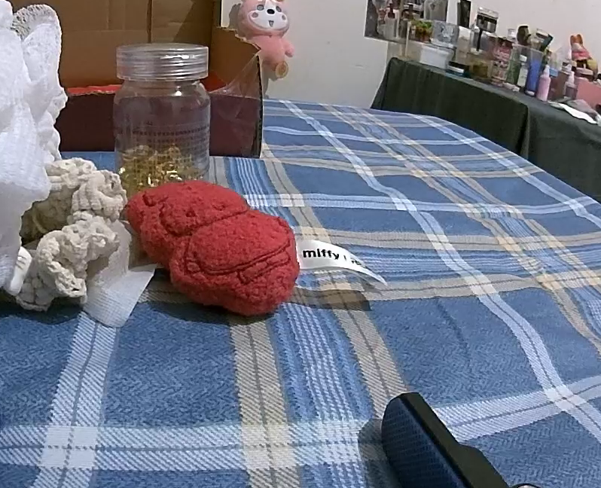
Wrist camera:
Input: the depth at the spot at [575, 219]?
Output: ~28.0 cm
Input: How far apart are the spot at [581, 353] and the spot at [65, 144] in real space, point to point?
Output: ~29.4 cm
Input: whats closer to the camera the spot at [497, 404] or the spot at [581, 353]
Output: the spot at [497, 404]
Input: depth of the spot at [65, 144]
Output: ~25.6 cm
Input: Between the spot at [236, 259] and the spot at [497, 404], what's the distance?
Output: ~9.1 cm
Input: Camera-to-spot at [236, 259] range?
Output: ~13.6 cm
Input: Is it the case that the spot at [121, 347] lies farther from the camera than the spot at [334, 196]?
Output: no
